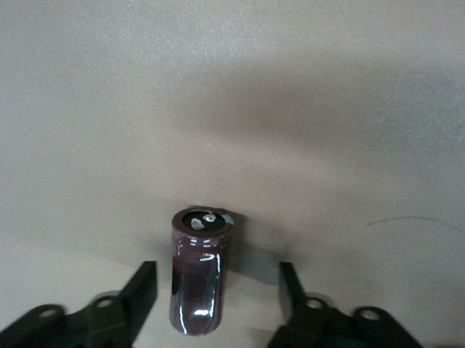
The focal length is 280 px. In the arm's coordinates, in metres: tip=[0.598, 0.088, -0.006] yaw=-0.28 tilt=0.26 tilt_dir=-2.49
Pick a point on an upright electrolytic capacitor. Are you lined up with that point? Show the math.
Upright electrolytic capacitor: pixel (200, 272)
Spot straight below the gripper: (217, 283)
Gap right in the picture ≈ -0.001 m
Gap up in the picture ≈ 0.027 m
Picture right, in the arm's axes = (cos(yaw), sin(yaw)) = (cos(-0.28), sin(-0.28)) = (0.961, -0.276)
Picture up, in the arm's axes = (-sin(yaw), cos(yaw)) = (0.276, 0.961)
Move = gap right * picture right + gap up * picture up = -0.001 * (0.961, -0.276) + 0.027 * (0.276, 0.961) = (0.006, 0.026) m
Target = tip + move = (0.598, 0.088) + (0.006, 0.026) = (0.604, 0.114) m
Distance to move = sqrt(0.006^2 + 0.026^2) = 0.027 m
Lined up (within 0.02 m)? 0.027 >= 0.02, so no
